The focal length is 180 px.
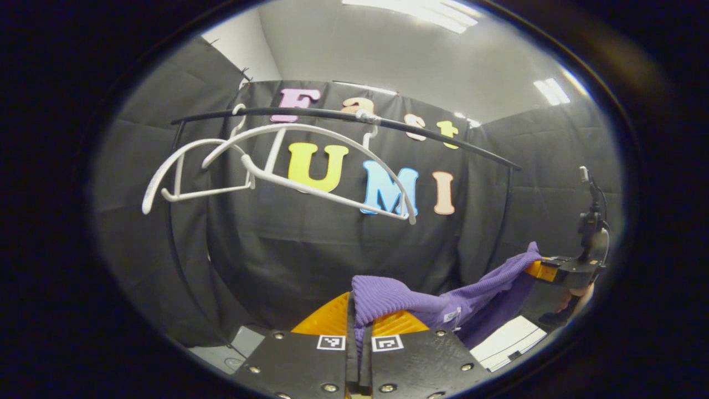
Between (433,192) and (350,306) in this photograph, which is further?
(433,192)

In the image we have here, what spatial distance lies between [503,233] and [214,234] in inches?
67.28

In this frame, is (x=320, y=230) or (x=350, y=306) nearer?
(x=350, y=306)

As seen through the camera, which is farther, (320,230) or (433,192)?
(433,192)

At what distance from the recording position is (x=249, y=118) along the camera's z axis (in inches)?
34.82

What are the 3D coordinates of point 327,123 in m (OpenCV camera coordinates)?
(-0.170, -0.560, 1.001)

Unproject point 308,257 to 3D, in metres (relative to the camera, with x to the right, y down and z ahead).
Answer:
(-0.230, 0.318, 0.826)

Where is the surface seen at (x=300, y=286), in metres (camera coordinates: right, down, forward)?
(-0.282, 0.496, 0.793)

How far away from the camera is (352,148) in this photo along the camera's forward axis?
0.996 metres

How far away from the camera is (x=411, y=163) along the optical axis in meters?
1.043

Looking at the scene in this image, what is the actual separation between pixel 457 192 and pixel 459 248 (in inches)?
18.14

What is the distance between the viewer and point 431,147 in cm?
109.2

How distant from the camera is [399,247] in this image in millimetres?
947

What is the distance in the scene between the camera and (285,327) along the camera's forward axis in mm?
753

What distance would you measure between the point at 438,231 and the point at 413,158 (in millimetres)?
557

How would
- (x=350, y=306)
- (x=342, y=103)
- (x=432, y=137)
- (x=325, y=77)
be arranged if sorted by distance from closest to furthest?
(x=350, y=306), (x=432, y=137), (x=342, y=103), (x=325, y=77)

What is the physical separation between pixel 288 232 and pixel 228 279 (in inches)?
21.33

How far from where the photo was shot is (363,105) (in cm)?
105.4

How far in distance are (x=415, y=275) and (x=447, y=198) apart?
2.013 feet

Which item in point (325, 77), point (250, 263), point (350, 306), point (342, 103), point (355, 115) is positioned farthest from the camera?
point (325, 77)

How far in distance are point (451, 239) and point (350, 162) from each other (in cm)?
89.3

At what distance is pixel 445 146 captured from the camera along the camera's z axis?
3.669 feet

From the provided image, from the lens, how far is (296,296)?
78.1cm
